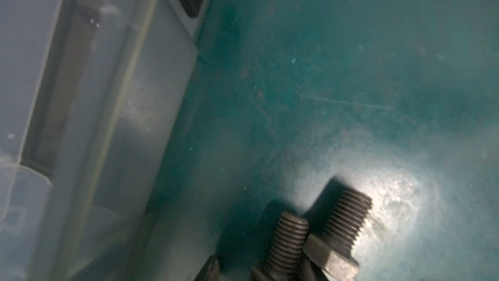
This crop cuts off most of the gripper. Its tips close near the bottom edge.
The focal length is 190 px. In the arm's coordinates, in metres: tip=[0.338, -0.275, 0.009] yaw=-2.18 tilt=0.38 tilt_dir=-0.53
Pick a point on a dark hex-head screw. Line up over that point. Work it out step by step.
Dark hex-head screw: at (284, 245)
Spot straight below the gripper: (258, 270)
Error right in the picture ≈ 0.012 m
Error up in the picture ≈ 0.017 m
Picture right, in the arm's axes = (cos(yaw), sin(yaw)) = (cos(-2.18), sin(-2.18)) = (-0.572, -0.820)
Picture up, in the arm's axes = (-sin(yaw), cos(yaw)) = (0.820, -0.572)
Move = error right × picture right + error up × picture up = 0.012 × (-0.572, -0.820) + 0.017 × (0.820, -0.572) = (0.007, -0.020) m
Target = tip + move = (0.338, -0.275) + (0.007, -0.020) = (0.345, -0.295) m
Length of the move = √(0.007² + (-0.020)²) = 0.021 m
Lined up before the move (within 0.02 m)? 0.021 ≥ 0.02, so no
